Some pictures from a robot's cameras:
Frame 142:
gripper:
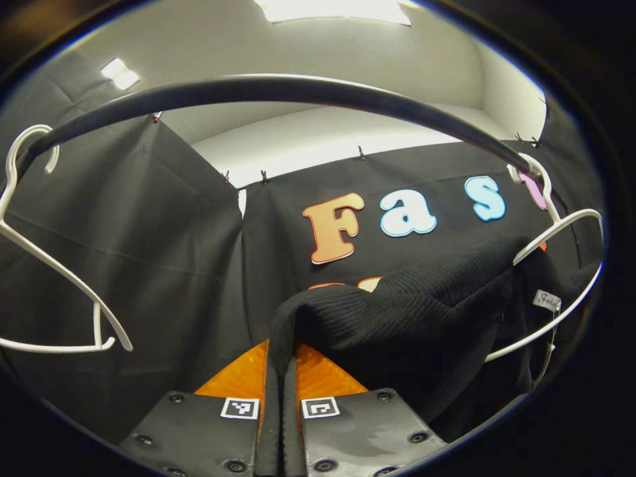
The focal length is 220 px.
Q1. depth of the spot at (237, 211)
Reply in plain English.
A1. The camera's distance to the spot at (237, 211) comes out to 109.3 centimeters.

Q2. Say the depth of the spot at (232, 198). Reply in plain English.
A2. The spot at (232, 198) has a depth from the camera of 106.5 centimeters.

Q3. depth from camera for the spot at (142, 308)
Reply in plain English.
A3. The estimated depth of the spot at (142, 308) from the camera is 41.1 centimeters.

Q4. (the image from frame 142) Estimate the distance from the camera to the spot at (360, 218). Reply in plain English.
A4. The distance between the lens and the spot at (360, 218) is 84.9 centimeters.

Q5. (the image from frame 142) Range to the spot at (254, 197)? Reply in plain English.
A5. The z-distance from the camera to the spot at (254, 197) is 111.8 centimeters.

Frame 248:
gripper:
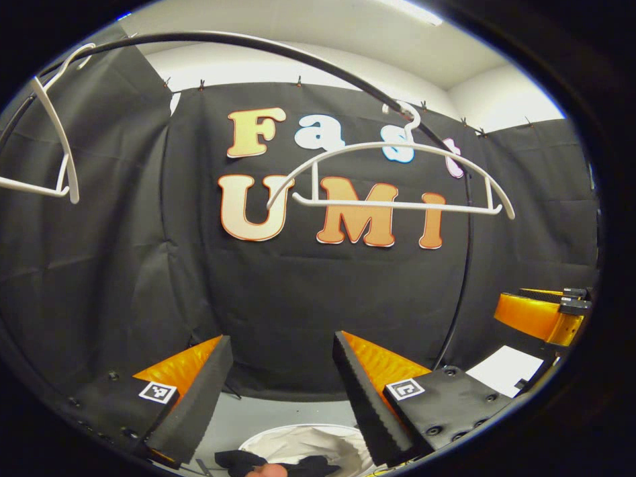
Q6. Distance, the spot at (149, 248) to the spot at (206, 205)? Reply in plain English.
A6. The spot at (149, 248) and the spot at (206, 205) are 33.7 centimeters apart.

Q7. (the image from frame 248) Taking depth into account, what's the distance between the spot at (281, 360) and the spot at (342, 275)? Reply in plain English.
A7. The spot at (342, 275) lies at a distance from the spot at (281, 360) of about 55.6 centimeters.

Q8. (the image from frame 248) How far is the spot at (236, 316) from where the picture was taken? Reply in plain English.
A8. The estimated depth of the spot at (236, 316) from the camera is 84.7 centimeters.

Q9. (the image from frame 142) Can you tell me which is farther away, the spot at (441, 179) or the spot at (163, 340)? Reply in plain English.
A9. In terms of distance to the camera, between the spot at (441, 179) and the spot at (163, 340) the larger belongs to the spot at (441, 179).

